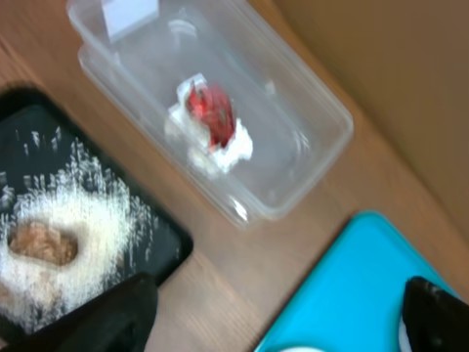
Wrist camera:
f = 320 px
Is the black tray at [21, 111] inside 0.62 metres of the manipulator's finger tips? yep
